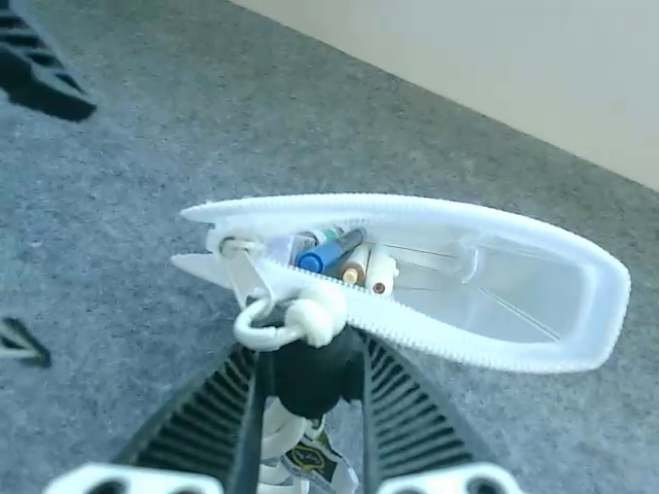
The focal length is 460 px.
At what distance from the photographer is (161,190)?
0.343 m

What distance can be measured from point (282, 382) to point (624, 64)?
46.3 centimetres

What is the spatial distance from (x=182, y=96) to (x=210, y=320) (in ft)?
0.836

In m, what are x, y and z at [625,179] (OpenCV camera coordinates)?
(0.278, -0.067, 0.459)

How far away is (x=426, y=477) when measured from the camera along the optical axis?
2.99 inches

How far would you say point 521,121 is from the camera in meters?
0.488

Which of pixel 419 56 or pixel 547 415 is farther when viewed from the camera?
pixel 419 56

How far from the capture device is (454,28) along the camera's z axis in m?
0.482

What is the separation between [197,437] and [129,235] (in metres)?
0.257

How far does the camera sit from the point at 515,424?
26.1 centimetres

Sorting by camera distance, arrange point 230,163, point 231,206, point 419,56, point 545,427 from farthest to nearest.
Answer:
point 419,56 > point 230,163 > point 545,427 > point 231,206

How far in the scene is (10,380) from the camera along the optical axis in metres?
0.237

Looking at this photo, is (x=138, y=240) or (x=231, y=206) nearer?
(x=231, y=206)

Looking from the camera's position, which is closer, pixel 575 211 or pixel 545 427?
pixel 545 427

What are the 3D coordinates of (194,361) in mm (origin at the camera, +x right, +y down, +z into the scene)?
(-82, 63, 256)

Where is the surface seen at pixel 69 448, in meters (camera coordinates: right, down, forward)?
(-0.129, 0.095, 0.220)

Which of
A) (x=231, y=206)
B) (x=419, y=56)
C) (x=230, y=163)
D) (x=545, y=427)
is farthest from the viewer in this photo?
(x=419, y=56)

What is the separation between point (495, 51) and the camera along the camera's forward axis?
472mm

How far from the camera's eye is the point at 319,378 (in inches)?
4.43

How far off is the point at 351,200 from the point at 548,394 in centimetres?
21.7

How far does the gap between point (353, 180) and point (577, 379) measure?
21.6 centimetres

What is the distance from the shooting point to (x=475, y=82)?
19.54 inches

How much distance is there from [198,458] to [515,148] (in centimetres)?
44.4
